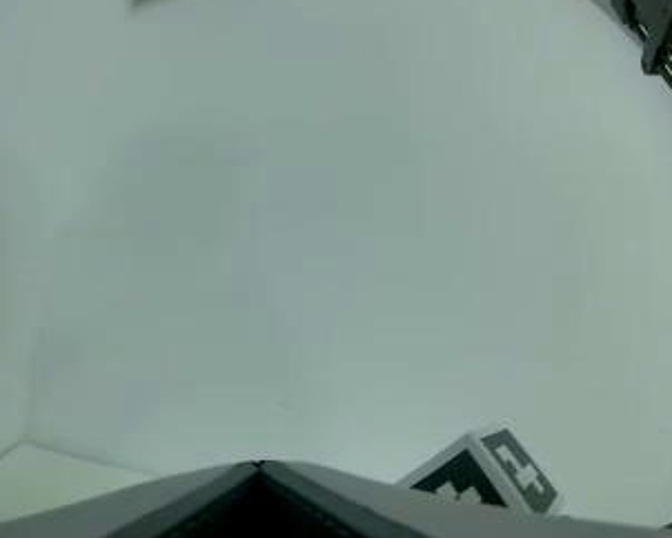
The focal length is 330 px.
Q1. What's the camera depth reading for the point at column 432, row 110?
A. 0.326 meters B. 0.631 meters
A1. B.

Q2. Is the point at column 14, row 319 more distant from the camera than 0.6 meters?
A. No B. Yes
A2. A.

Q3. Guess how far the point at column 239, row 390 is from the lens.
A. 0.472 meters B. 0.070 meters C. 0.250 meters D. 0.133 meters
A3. A.

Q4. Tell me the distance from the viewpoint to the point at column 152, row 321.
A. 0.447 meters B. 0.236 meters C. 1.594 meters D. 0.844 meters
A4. A.

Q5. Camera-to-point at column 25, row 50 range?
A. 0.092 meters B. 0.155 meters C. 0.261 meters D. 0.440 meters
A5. C.

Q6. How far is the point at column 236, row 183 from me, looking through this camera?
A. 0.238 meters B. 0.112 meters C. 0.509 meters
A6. C.

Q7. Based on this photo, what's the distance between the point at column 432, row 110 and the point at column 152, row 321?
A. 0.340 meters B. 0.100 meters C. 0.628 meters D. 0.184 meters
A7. C.

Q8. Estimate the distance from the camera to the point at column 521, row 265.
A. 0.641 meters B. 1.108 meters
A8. A.

